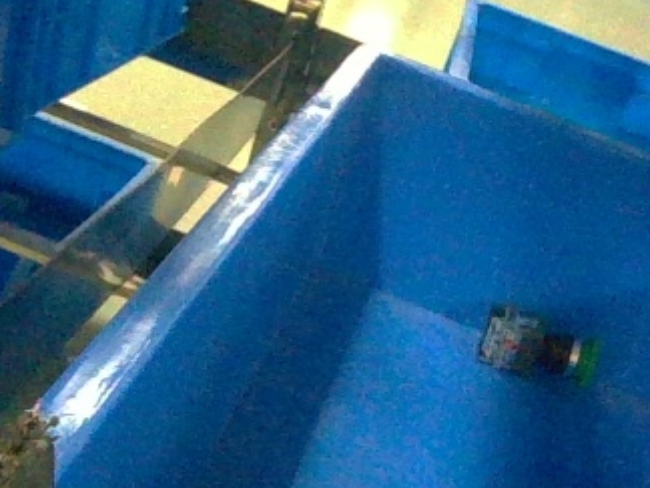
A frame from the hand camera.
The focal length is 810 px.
Question: What's the camera's distance to pixel (404, 101)?
1. 21.4 inches
2. 14.4 inches
Answer: 1

Question: Is pixel (602, 430) less than 32 inches away from where the picture was taken?
1. No
2. Yes
Answer: 2

Question: How far does the camera sit from pixel (103, 340)?
1. 9.3 inches
2. 16.5 inches
Answer: 1

Question: Depth reading at pixel (562, 462)?
1. 72.9 inches
2. 38.2 inches
3. 20.0 inches
4. 10.5 inches
Answer: 3

Question: camera to pixel (384, 207) distance pls
1. 22.8 inches
2. 66.9 inches
3. 13.3 inches
4. 39.0 inches
Answer: 1

Question: What's the camera's distance to pixel (344, 346)?
1. 35.6 inches
2. 7.5 inches
3. 12.6 inches
4. 21.1 inches
Answer: 4

Question: What depth does the camera see pixel (185, 169) at?
1. 25.8 inches
2. 15.3 inches
Answer: 1

